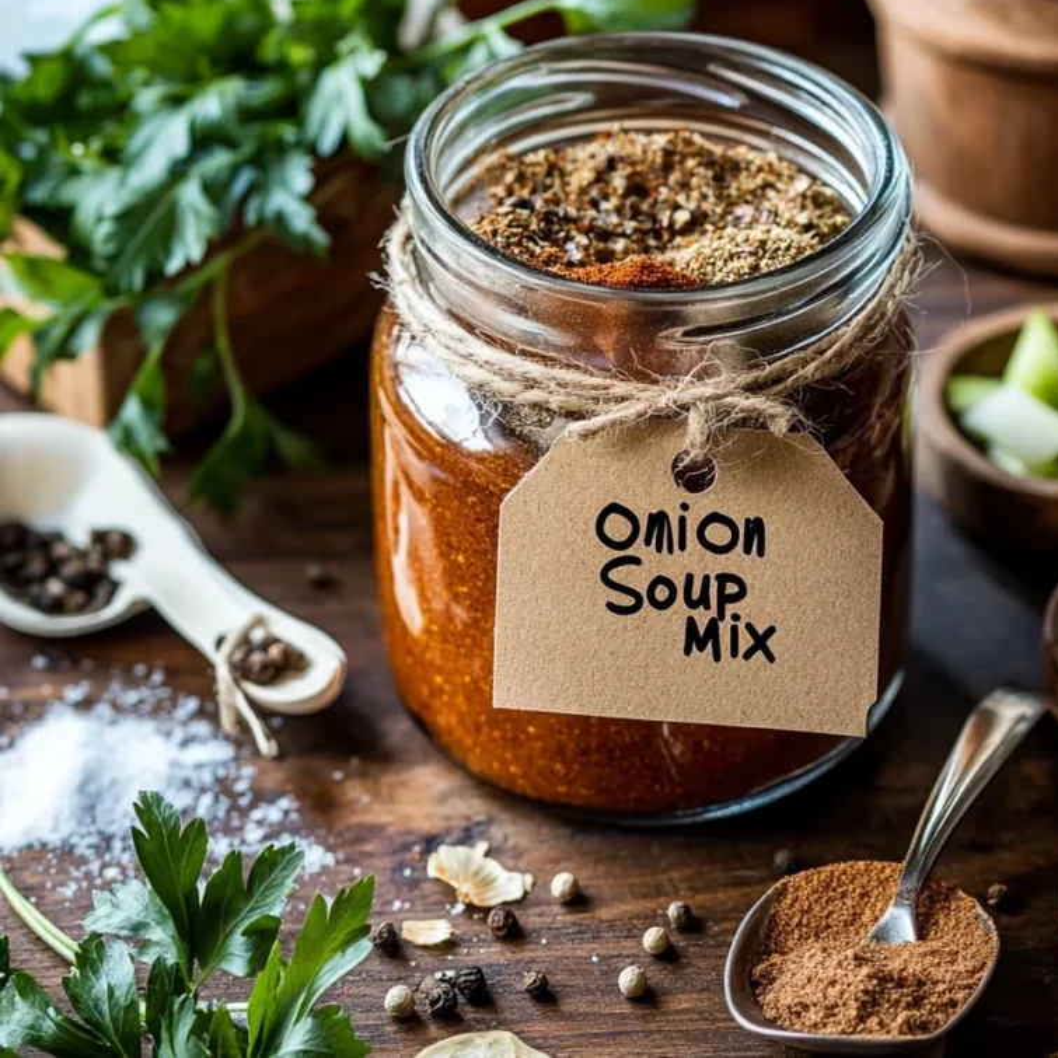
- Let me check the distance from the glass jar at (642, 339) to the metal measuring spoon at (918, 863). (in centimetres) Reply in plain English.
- The Euclidean distance from the glass jar at (642, 339) to the metal measuring spoon at (918, 863) measures 10.0 cm.
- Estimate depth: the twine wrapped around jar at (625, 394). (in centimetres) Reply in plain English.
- The camera depth at the twine wrapped around jar at (625, 394) is 42.1 cm.
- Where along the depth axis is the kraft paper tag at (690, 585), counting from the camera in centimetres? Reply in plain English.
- From the look of it, the kraft paper tag at (690, 585) is 43.1 cm from the camera.
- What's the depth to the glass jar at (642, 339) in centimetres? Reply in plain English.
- The glass jar at (642, 339) is at a depth of 42.2 cm.
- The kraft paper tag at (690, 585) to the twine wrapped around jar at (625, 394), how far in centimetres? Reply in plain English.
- From the kraft paper tag at (690, 585) to the twine wrapped around jar at (625, 394) it is 3.3 cm.
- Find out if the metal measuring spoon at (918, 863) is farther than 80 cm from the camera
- no
